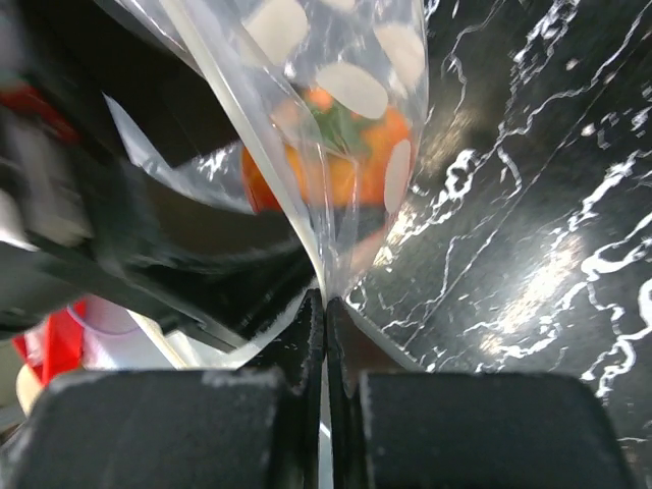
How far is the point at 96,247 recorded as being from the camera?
0.105 m

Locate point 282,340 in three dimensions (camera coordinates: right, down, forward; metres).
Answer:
(-0.012, 0.022, 0.098)

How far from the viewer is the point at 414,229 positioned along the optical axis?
0.381m

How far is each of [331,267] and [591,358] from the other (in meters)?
0.288

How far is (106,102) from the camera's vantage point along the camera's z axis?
0.449 feet

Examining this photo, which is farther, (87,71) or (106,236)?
(87,71)

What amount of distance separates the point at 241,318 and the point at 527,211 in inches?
10.46

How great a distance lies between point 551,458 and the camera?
3.0 cm

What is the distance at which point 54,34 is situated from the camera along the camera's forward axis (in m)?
0.119

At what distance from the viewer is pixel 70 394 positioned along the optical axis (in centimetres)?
3.3

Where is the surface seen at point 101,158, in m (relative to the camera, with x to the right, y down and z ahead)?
(-0.065, -0.026, 0.113)

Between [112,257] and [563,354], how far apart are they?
345 millimetres

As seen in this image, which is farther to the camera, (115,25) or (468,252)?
(468,252)

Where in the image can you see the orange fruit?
(351, 153)

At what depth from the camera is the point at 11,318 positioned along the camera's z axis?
0.385ft

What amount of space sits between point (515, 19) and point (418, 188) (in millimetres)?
151

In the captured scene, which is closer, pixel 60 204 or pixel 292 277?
pixel 60 204

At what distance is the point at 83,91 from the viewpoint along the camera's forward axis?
11.9 cm
